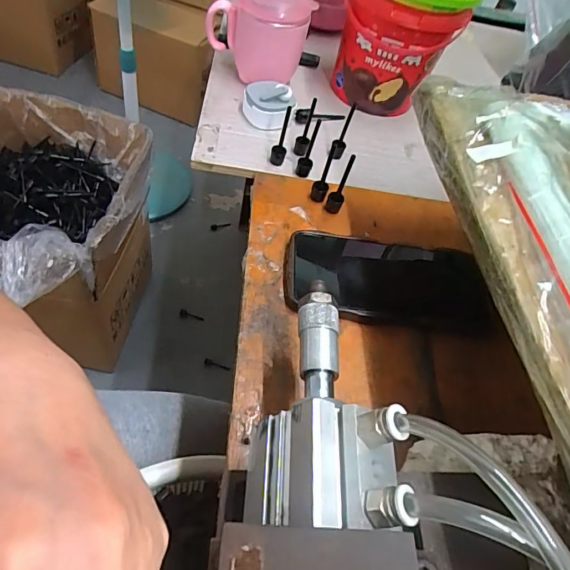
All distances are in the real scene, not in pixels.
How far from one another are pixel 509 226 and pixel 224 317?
0.939 meters

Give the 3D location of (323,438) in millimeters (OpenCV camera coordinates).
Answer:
(16, 66, 196)

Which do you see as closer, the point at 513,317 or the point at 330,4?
the point at 513,317

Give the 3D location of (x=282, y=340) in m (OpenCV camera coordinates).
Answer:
(-0.003, 0.040, 0.326)

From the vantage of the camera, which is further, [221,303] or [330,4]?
[221,303]

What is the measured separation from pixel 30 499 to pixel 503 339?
33.1 centimetres

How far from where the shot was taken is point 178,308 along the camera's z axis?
3.719ft

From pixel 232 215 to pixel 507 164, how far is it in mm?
1125

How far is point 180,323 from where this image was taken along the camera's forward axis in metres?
1.116

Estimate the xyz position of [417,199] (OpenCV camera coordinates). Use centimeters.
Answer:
(13.2, -8.6, 44.3)

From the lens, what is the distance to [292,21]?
44.1 cm

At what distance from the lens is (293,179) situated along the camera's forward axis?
1.415 feet

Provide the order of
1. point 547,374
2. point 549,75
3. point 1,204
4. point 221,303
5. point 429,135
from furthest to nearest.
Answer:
point 221,303 → point 1,204 → point 549,75 → point 429,135 → point 547,374

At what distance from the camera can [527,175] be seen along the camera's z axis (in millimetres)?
244

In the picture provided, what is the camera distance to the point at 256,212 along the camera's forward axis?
0.396 metres

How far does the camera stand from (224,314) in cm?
113.3

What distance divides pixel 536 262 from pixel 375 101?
0.358 m

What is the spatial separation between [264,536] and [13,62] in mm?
2007

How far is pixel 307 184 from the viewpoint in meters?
0.429

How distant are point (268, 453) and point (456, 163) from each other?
0.655ft

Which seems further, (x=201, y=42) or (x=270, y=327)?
(x=201, y=42)

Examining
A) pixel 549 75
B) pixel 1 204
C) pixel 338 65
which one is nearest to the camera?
pixel 549 75

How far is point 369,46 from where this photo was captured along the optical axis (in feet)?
1.500
